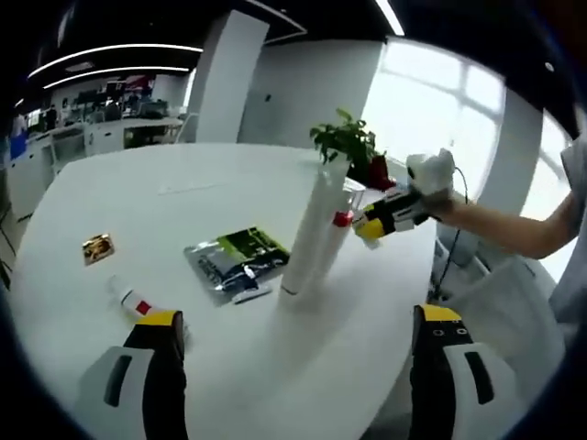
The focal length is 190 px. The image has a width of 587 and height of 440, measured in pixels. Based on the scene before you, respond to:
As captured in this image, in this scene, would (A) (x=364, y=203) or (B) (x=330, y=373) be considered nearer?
(B) (x=330, y=373)

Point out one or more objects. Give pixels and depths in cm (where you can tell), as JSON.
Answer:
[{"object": "small white bottle", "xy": [135, 302]}, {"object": "tall white tube", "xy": [310, 229], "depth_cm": 18.0}, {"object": "small golden sachet", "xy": [95, 247]}, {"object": "leafy potted plant", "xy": [347, 145], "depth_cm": 89.7}]

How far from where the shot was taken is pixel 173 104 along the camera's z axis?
408.6cm

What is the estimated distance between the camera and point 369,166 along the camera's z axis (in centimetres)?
99.1

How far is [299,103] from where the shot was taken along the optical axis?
8.522ft

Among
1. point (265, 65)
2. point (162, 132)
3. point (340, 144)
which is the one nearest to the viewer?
point (340, 144)

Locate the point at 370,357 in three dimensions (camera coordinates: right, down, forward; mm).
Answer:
(94, 178, 191)

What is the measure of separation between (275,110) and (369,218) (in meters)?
3.167

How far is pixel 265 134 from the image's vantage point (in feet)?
10.221

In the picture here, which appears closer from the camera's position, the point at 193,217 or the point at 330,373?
the point at 330,373

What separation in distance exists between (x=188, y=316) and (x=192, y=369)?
2.71 inches

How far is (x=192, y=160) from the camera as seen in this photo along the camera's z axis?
65.0cm

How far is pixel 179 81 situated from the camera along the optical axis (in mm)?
3736

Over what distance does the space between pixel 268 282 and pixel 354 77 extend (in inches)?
110.27

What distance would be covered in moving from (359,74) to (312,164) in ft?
6.610

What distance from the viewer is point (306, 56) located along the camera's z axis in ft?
7.480

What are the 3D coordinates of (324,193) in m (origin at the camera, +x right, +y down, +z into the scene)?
(0.023, -0.022, 0.162)

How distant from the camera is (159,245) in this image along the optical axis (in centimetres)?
26.3
